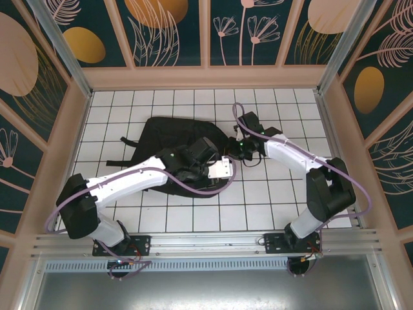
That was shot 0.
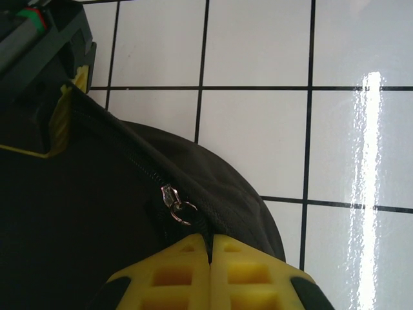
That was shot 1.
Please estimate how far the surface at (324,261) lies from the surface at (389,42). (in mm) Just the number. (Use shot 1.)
193
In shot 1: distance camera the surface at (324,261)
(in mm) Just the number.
211
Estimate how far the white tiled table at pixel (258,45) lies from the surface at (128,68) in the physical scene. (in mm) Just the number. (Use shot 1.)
134
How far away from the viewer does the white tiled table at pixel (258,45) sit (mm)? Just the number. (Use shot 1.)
240
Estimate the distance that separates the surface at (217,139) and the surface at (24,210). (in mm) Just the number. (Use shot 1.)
184
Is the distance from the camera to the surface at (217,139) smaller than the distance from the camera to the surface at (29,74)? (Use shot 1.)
no
